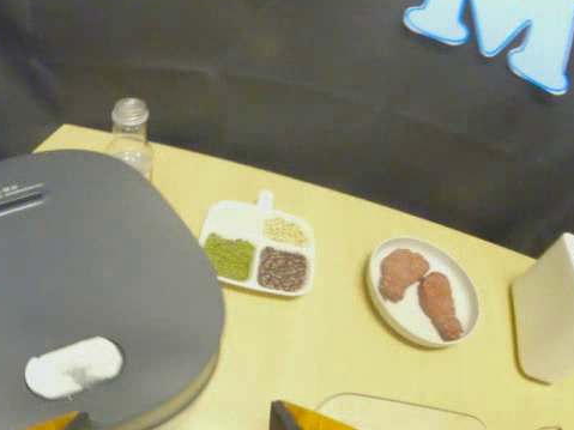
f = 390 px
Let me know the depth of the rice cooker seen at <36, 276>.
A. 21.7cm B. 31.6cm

A

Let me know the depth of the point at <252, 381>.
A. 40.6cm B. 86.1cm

A

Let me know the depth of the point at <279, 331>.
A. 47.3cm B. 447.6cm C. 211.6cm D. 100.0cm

A

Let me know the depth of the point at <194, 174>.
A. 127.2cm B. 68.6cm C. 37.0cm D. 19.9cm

B

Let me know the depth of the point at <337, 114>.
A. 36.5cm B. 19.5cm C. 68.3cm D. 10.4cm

C

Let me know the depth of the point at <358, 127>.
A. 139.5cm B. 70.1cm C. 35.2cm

B

